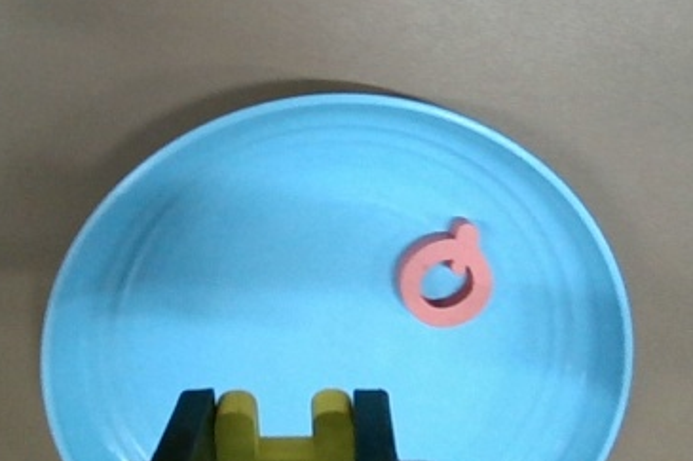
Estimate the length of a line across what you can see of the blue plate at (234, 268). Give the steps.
Real span ≈ 18.5 cm
Edges: (58, 277), (628, 314)
Span in pixels = √((628 − 58)² + (314 − 277)²) = 571 px
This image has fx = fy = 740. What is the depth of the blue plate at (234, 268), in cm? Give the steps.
Distance = focal length × real span ÷ span in pixels = 740 × 18.5 ÷ 571 = 24.0 cm
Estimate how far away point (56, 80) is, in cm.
23.9
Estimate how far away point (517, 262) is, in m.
0.256
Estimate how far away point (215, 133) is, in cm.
22.3
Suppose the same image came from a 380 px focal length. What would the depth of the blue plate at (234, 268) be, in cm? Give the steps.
Distance = focal length × real span ÷ span in pixels = 380 × 18.5 ÷ 571 = 12.3 cm
